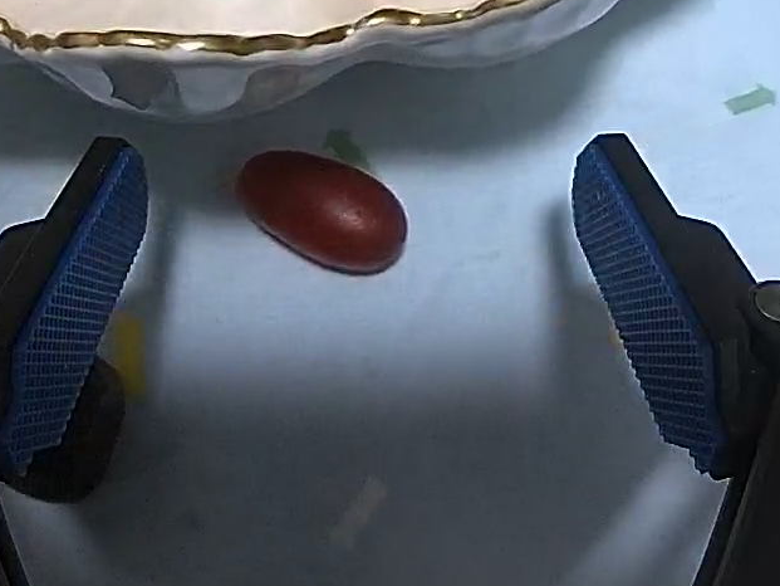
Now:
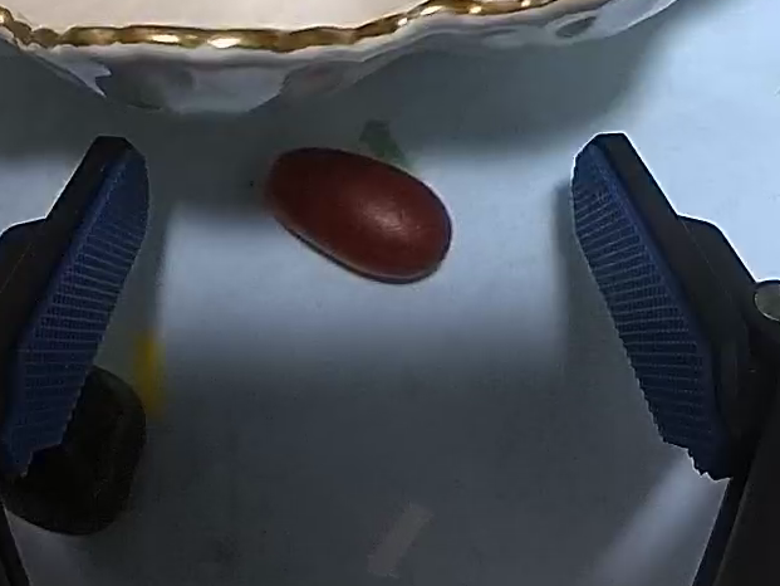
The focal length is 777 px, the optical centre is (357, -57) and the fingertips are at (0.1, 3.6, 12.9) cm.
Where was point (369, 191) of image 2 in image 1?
[330, 190]
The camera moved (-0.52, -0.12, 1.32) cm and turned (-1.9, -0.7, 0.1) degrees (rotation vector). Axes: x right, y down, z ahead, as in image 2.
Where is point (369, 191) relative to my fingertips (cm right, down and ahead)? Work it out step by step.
Match in image 1: (330, 190)
Lens distortion: small
With the camera's turn undone = (330, 190) rotated by (1.9, 0.7, -0.1) degrees = (340, 162)
Disparity in x = 340 - 369 = -29 px
Pixels from centre = 340 - 357 = -17 px
Depth = (focal length * move right - pixels from centre * move ahead) / disparity = (777 * (-0.52) - (-17) * 1.32) / (-29) = (-404.04 - (-22.44)) / (-29) = -381.6 / (-29) = 13.2 cm
Right of the camera ~ 0.2 cm
Down from the camera ~ 4.4 cm
Offset = (right, down, depth) - fingertips = (0.2, 4.4, 13.2) - (0.1, 3.6, 12.9) = (0.1, 0.8, 0.3) cm
Between the fingers? yes
